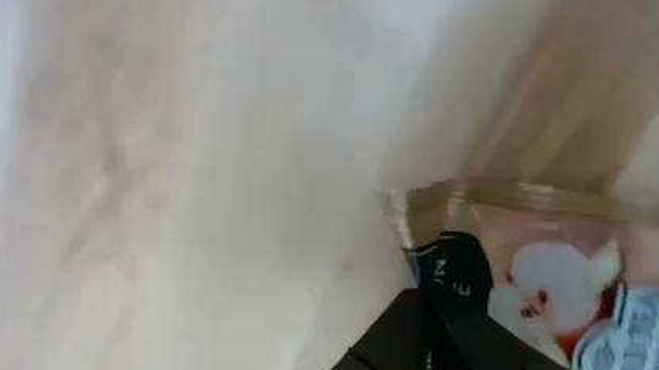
### Tell me the distance from the camera to the spot at (481,98). Give it in centimeters. No need to be exact.
10 centimeters

### Between the spot at (125,276) and the tea sachet @ (568,306), what's the distance? Give it in centimeters. No need to be exact.
11 centimeters

### I'd like to know the distance between the spot at (40,236) and the spot at (481,98). Give it in centimeters. No need to be exact.
12 centimeters

### So how far away from us is the tea sachet @ (568,306) in this picture? Give it in centimeters. No need to be exact.
10 centimeters

### In the actual world, the spot at (626,129) is how far from the spot at (339,148)? Give it in centimeters. No need to be exact.
6 centimeters

### Which is the more distant of the spot at (339,148) and the spot at (125,276)?
the spot at (125,276)

### how far away is the spot at (629,93) from the camera in this shot
Give it in centimeters. No need to be exact.
9 centimeters

### Distance of the spot at (40,236) from the lens? Give it in centimeters. No need to be exact.
14 centimeters

